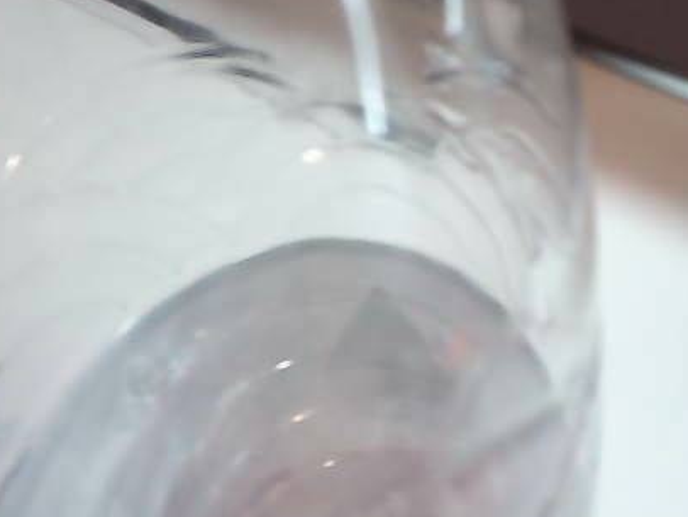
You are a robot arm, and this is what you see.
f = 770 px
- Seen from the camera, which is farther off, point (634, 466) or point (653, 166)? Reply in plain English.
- Looks like point (653, 166).
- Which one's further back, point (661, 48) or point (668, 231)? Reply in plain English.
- Point (661, 48) is more distant.
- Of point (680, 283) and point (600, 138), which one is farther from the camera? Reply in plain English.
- It would be point (600, 138).
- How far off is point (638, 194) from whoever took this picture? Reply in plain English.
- Roughly 35.9 centimetres from the viewpoint.
